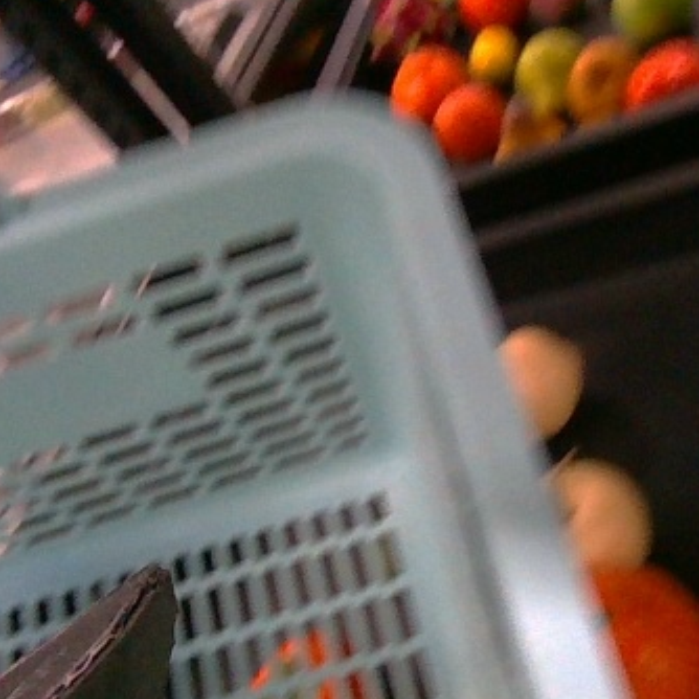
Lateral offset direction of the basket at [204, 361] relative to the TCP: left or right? Left, judging by the image.
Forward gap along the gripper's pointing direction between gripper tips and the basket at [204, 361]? Estimated 0.184 meters.
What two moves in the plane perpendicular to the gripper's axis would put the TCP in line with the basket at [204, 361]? Move 0.097 meters left and 0.059 meters down.
